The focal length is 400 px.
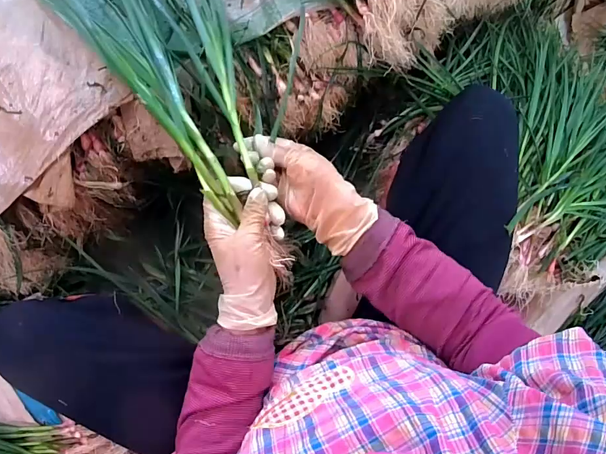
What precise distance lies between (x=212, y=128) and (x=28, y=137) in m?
0.26

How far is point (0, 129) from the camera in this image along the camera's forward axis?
1.349ft

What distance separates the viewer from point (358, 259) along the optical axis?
1.384 ft

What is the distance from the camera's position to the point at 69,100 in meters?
0.42

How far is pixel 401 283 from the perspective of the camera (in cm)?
41.2

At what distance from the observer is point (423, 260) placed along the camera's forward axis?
41.3 centimetres

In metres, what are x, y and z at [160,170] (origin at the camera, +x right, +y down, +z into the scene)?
(-0.205, -0.082, 0.553)

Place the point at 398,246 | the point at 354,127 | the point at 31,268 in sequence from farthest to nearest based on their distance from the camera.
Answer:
the point at 354,127 → the point at 31,268 → the point at 398,246

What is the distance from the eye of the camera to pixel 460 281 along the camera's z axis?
0.41 metres

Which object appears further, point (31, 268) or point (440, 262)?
point (31, 268)

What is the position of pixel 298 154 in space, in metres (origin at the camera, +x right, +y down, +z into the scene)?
(-0.004, -0.078, 0.433)

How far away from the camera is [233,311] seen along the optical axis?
1.270 feet

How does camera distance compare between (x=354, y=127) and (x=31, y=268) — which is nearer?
(x=31, y=268)

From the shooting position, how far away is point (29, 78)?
0.40 m

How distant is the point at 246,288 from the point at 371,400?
161 millimetres

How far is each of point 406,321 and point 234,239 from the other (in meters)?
0.21

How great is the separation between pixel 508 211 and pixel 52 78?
0.61 m

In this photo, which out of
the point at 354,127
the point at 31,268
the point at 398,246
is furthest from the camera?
the point at 354,127

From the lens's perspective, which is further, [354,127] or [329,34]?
[354,127]

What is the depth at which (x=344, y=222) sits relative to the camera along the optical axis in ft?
1.35

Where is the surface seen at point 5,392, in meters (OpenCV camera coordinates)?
(-0.511, 0.322, 0.536)

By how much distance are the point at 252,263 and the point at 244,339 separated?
0.251 ft

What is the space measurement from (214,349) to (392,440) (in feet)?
0.66
